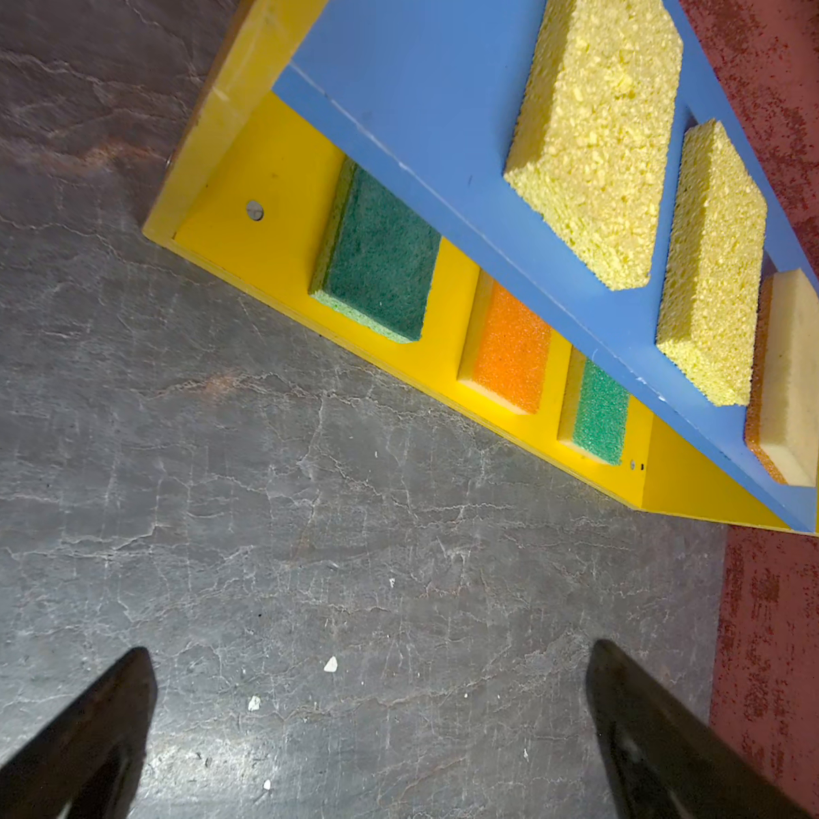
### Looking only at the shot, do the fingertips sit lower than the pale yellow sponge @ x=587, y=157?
Yes.

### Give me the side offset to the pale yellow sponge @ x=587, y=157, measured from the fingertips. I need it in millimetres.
That's 79mm to the right.

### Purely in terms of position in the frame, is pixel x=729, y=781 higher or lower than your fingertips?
Pixel x=729, y=781 is lower in the frame.

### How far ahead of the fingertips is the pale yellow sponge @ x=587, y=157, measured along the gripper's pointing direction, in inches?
4.7in from the fingertips.

